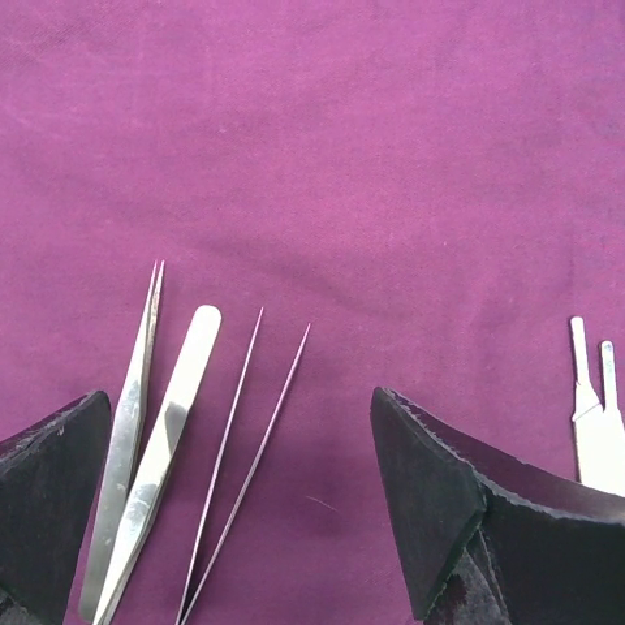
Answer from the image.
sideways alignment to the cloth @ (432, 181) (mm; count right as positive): +65
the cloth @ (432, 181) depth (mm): 174
